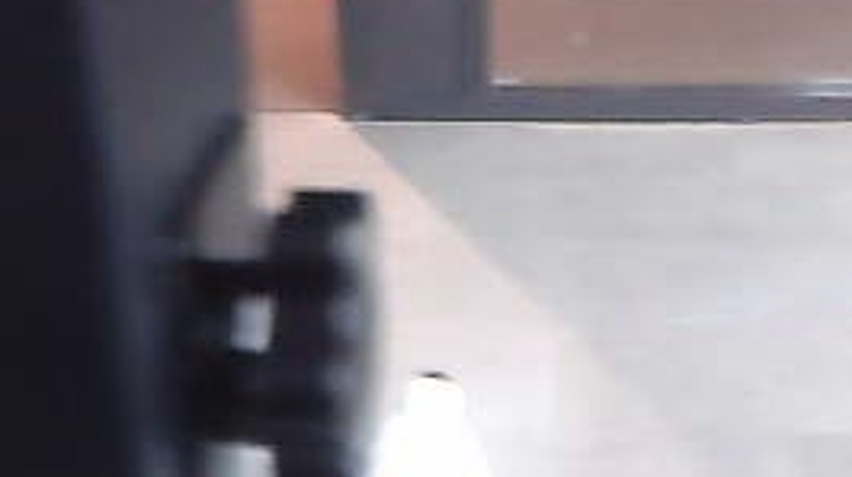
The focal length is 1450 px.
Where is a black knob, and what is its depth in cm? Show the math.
Location: (293, 388)
Edge pixels: (200, 356), (373, 356)
Size in pixels = 373 - 200 = 173 px
Physical size ≈ 1.1 cm
Distance = focal length · physical size / size in pixels = 1450 · 1.1 / 173 = 9.2 cm
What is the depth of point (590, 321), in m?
1.963
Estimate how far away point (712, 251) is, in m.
2.154
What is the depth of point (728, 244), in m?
2.176
